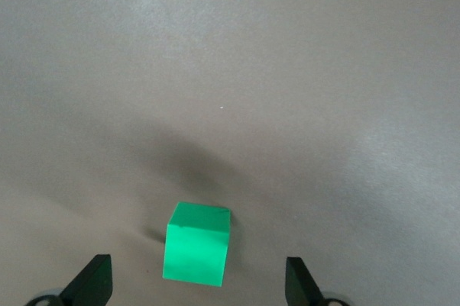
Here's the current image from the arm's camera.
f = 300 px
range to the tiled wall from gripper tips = tiled wall not visible
